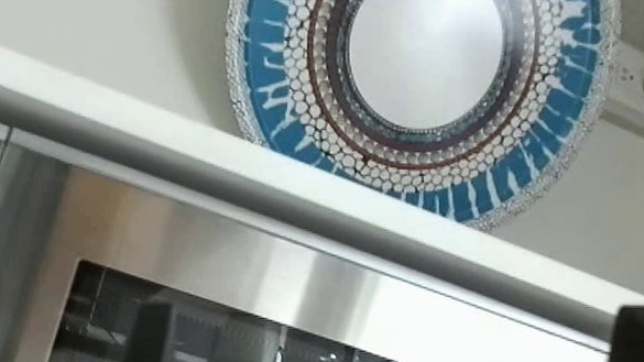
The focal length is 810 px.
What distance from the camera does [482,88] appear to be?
91.0 cm

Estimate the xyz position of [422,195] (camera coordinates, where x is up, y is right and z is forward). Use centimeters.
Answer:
(-1.6, 10.6, 89.0)

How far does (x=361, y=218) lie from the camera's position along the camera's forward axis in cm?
43.2

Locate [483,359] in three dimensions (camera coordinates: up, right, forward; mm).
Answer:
(-106, 95, 482)

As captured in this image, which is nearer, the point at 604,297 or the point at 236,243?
the point at 236,243

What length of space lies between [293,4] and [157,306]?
70.0cm

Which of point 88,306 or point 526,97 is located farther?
point 526,97

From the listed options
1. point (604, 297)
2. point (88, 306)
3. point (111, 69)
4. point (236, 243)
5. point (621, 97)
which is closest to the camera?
point (88, 306)

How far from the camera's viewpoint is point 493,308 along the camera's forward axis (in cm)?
48.5

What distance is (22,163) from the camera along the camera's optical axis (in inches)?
14.54

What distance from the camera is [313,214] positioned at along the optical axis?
435 mm

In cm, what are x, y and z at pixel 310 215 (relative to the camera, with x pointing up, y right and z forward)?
(-1.9, -0.6, 43.5)

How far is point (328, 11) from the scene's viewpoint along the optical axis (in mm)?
838

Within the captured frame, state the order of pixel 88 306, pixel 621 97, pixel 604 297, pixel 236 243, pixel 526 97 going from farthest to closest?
pixel 621 97 → pixel 526 97 → pixel 604 297 → pixel 236 243 → pixel 88 306

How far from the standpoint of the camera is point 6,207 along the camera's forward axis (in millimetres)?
361

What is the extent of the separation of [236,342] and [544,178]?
0.591m

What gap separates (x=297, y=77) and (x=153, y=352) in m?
0.710

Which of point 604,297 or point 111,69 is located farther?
point 111,69

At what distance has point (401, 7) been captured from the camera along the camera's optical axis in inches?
34.27

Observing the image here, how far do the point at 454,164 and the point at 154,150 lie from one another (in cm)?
55.1

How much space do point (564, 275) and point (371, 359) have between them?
12.3 cm

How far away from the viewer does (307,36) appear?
831 millimetres

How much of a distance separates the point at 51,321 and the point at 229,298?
10.2cm
